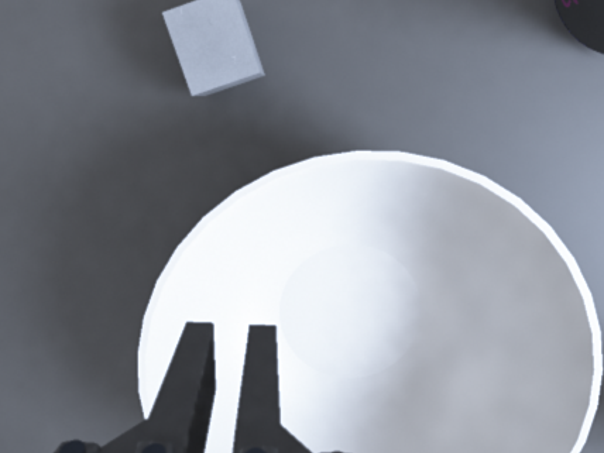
the block vs the bowl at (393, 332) gripper proximity = The block
